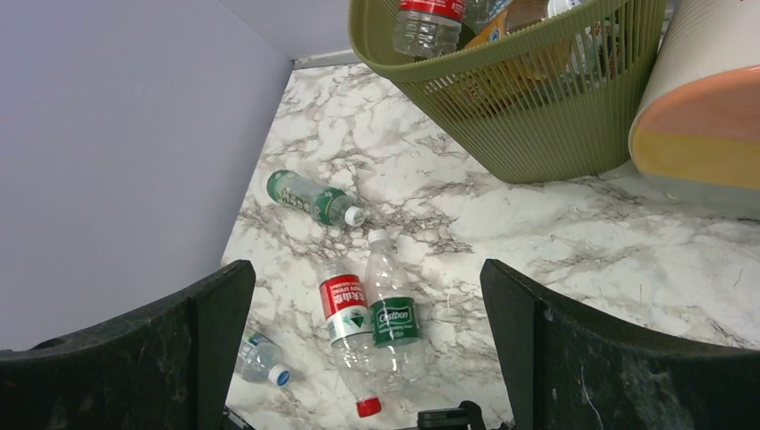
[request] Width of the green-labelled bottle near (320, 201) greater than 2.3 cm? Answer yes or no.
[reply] yes
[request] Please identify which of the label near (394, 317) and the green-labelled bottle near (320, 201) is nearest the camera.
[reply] the label
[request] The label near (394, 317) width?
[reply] around 5.7 cm
